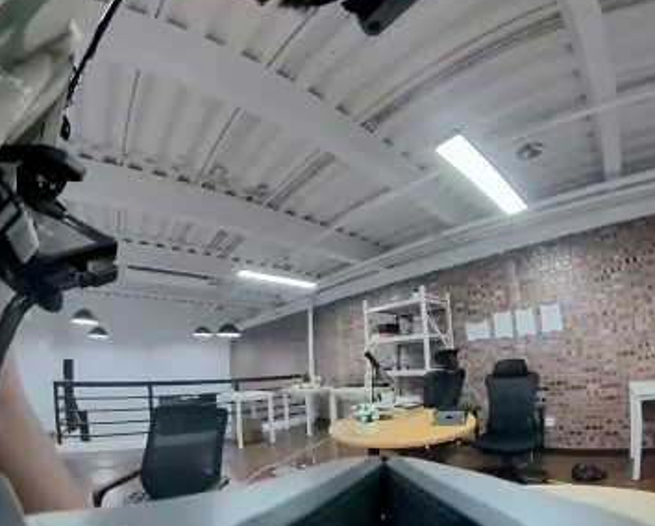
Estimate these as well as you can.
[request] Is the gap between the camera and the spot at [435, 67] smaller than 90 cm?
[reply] No
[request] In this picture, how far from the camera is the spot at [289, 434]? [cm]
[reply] 386
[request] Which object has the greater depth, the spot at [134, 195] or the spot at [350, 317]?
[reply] spot at [350, 317]
